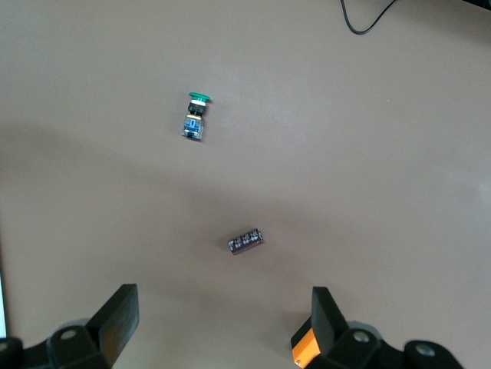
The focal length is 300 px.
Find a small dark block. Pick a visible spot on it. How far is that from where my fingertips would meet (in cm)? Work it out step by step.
Where the fingertips would meet: pixel (227, 294), depth ≈ 16.4 cm
Small dark block: pixel (249, 240), depth ≈ 55.6 cm
Forward = object depth - fingertip depth = 55.6 - 16.4 = 39.2 cm
Right of the fingertips ≈ 1.5 cm
Down from the fingertips ≈ 4.2 cm
Distance = √(forward² + right² + down²) = √(39.2² + 1.5² + 4.2²) = 39.5 cm
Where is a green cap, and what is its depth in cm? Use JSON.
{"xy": [196, 96], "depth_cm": 51.5}
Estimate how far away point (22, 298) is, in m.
0.609
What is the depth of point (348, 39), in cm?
52.4
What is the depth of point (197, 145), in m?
0.556
